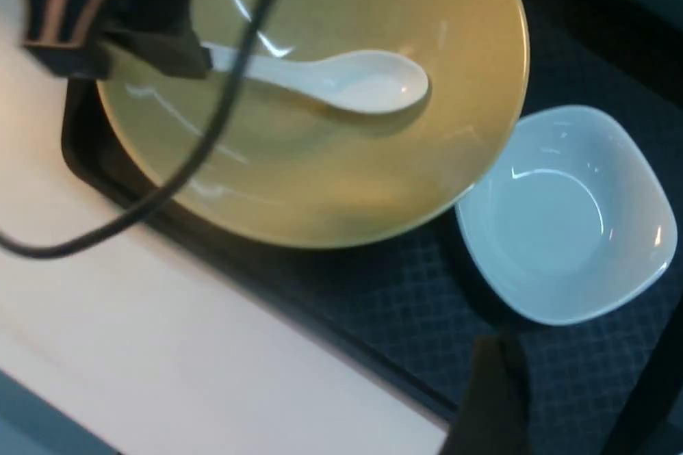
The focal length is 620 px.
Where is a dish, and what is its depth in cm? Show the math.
Pixel: (571, 233)
Edge pixels: (479, 268), (648, 165)
Size in pixels = √((648 - 479)² + (268 - 165)²) = 198 px
Physical size ≈ 12.9 cm
Depth = focal length · physical size / size in pixels = 620 · 12.9 / 198 = 40.4 cm
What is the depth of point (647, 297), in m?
0.403
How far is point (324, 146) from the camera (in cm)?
38.6
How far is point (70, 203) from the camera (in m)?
0.378
